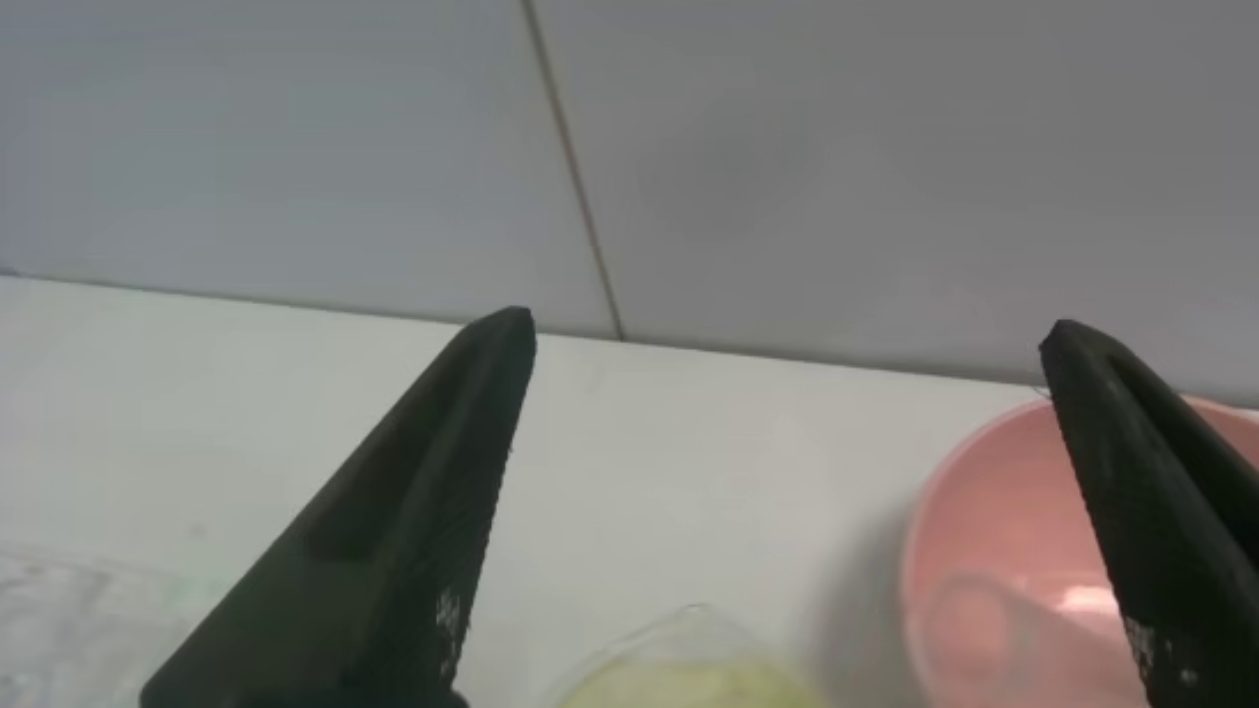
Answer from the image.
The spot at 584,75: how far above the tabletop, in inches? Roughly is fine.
Its height is 6 inches.
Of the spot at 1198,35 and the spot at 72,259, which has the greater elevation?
It's the spot at 1198,35.
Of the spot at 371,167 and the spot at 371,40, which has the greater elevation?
It's the spot at 371,40.
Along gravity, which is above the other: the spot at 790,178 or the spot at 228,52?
It's the spot at 228,52.
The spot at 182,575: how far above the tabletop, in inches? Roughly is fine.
It's 0 inches up.
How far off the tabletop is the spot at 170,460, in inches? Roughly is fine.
Its height is 0 inches.
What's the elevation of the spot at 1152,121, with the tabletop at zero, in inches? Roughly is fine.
It's 5 inches up.
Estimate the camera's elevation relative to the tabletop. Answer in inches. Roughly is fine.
The camera is at 11 inches.
